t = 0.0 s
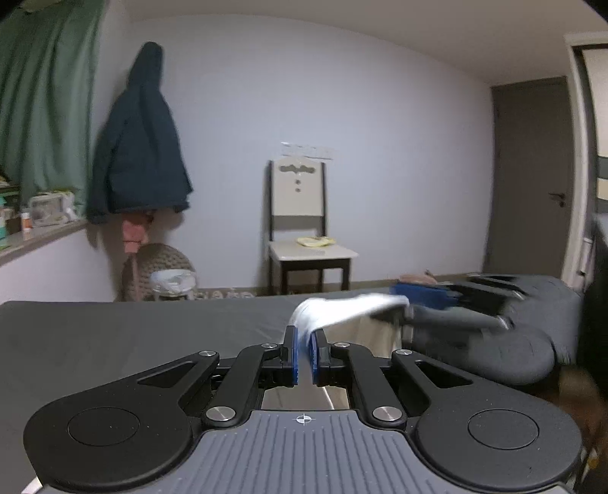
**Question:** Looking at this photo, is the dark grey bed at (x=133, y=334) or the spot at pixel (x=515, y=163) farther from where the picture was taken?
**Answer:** The spot at pixel (x=515, y=163)

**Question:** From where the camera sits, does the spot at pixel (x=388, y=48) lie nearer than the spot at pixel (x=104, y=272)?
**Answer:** No

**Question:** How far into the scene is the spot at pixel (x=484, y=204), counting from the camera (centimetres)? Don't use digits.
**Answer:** Two hundred thirty-four centimetres

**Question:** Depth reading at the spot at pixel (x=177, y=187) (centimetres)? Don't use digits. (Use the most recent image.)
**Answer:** One hundred thirty-seven centimetres

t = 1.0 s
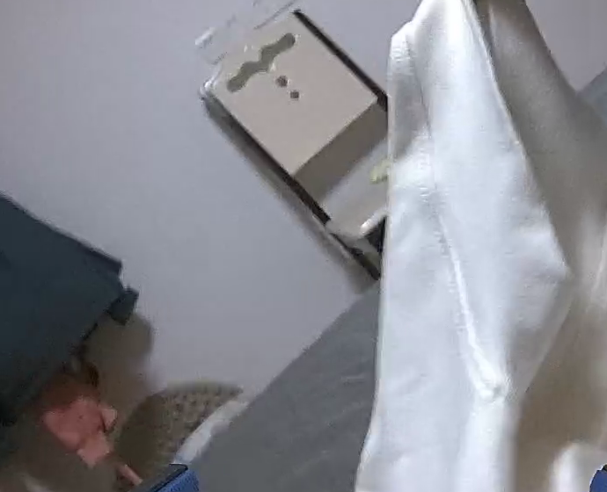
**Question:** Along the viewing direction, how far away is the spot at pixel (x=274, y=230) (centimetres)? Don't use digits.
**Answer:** One hundred eighty-six centimetres

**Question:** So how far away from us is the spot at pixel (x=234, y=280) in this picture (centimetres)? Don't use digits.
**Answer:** One hundred eighty-four centimetres

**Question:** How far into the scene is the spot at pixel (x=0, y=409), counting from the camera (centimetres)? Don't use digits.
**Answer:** One hundred thirty-eight centimetres

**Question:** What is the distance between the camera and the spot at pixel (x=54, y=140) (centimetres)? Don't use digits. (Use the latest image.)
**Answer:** One hundred seventy-four centimetres

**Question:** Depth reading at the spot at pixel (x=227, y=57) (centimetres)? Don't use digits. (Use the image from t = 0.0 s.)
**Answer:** One hundred forty-two centimetres

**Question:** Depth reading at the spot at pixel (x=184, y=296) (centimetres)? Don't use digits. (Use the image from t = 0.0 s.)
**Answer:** One hundred forty-seven centimetres

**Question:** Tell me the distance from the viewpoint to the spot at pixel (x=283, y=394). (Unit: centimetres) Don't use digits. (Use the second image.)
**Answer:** Seventy-five centimetres

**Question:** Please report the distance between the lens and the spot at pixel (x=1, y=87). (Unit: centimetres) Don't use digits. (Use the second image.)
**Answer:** One hundred seventy centimetres

